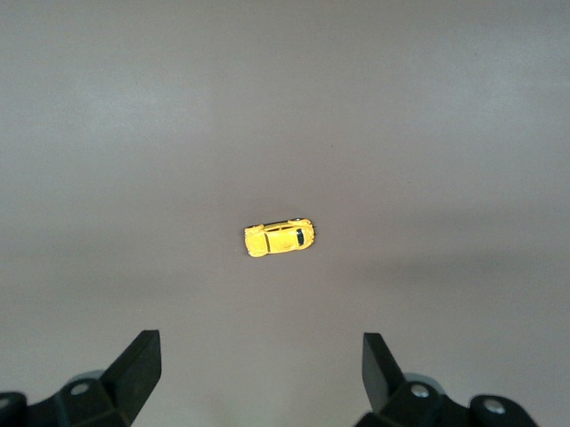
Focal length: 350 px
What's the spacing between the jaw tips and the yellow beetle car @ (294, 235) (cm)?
34.0 cm.
